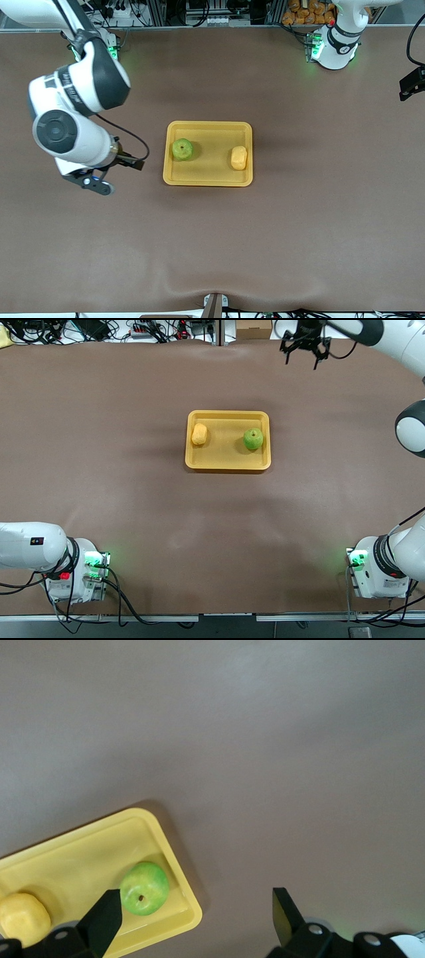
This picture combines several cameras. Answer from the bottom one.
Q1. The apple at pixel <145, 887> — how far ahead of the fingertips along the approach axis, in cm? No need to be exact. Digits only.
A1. 23

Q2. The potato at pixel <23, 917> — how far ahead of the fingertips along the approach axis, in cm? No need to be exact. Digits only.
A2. 24

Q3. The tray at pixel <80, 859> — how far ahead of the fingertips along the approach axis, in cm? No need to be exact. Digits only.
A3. 28

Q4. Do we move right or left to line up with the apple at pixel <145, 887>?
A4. left

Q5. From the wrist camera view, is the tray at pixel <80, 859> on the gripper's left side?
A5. Yes

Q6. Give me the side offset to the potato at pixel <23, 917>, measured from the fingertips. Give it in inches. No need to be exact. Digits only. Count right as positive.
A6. -12

